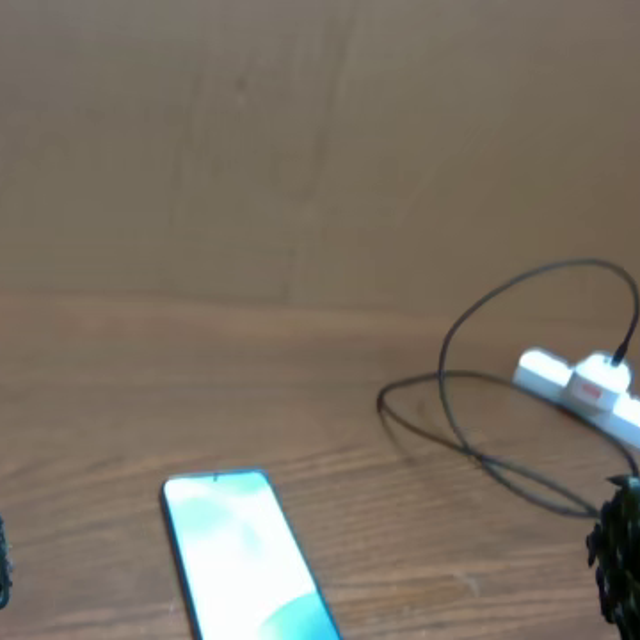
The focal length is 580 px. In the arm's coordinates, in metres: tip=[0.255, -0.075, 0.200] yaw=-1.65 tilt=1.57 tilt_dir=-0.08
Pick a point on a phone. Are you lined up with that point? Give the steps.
Phone: pixel (253, 596)
Where the gripper would land if lowered vertically: below the picture
Offset right in the picture ≈ 0.033 m
Offset up in the picture ≈ 0.150 m
Picture right, in the arm's axes = (cos(yaw), sin(yaw)) = (cos(-1.65), sin(-1.65)) = (-0.079, -0.997)
Picture up, in the arm's axes = (-sin(yaw), cos(yaw)) = (0.997, -0.079)
Move = offset right · picture right + offset up · picture up = 0.033 · (-0.079, -0.997) + 0.150 · (0.997, -0.079) = (0.147, -0.045) m
Goal = tip + move = (0.255, -0.075) + (0.147, -0.045) = (0.402, -0.120) m
Distance to move = √(0.147² + (-0.045)²) = 0.154 m
Lined up (within 0.02 m)? 0.154 ≥ 0.02, so no
